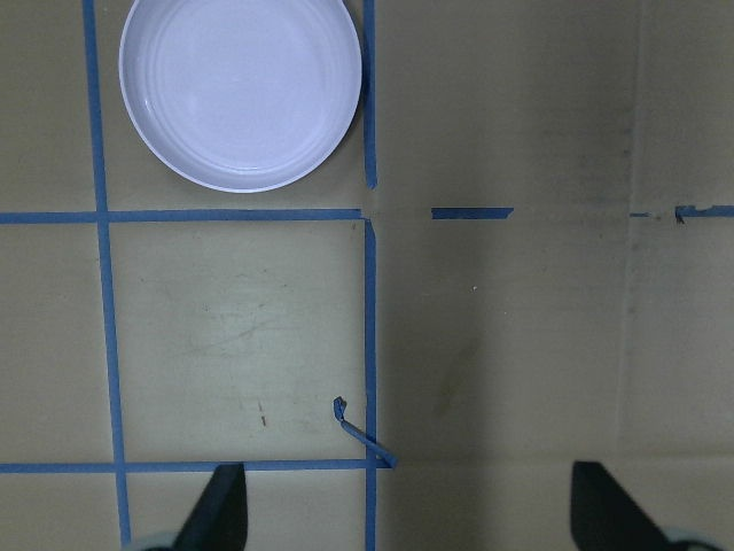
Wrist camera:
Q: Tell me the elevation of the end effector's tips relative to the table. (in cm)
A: 33.3 centimetres
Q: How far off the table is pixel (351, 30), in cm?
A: 2.2 centimetres
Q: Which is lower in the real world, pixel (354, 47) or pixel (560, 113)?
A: Pixel (560, 113)
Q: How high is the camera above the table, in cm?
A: 48.4 centimetres
